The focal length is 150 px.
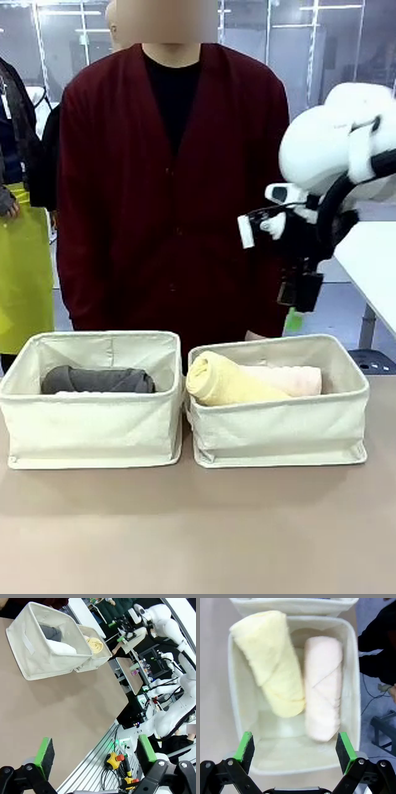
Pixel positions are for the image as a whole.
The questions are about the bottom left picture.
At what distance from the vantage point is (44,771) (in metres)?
0.10

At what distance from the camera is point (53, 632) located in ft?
1.78

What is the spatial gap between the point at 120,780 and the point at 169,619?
38.04 inches

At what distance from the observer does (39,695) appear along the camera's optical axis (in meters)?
0.45

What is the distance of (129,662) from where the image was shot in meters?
2.60

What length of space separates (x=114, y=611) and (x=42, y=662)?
91.00 inches

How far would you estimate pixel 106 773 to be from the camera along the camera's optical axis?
0.77m

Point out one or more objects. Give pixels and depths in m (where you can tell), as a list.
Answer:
- white towel (63, 649)
- dark grey towel (53, 632): 0.544 m

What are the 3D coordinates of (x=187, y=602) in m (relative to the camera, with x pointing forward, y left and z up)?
(3.067, -2.455, 2.537)

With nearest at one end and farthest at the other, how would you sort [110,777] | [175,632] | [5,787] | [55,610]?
[5,787], [55,610], [175,632], [110,777]

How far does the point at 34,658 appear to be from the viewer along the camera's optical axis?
0.41 m

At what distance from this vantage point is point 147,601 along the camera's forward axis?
349.1 centimetres

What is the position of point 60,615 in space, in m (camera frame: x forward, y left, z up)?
(0.547, 0.152, 0.330)

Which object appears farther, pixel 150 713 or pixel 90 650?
pixel 150 713

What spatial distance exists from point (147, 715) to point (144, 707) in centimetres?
14.8

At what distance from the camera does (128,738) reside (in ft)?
3.37

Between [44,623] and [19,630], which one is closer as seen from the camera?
[19,630]

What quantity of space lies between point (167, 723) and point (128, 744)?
1.079 feet
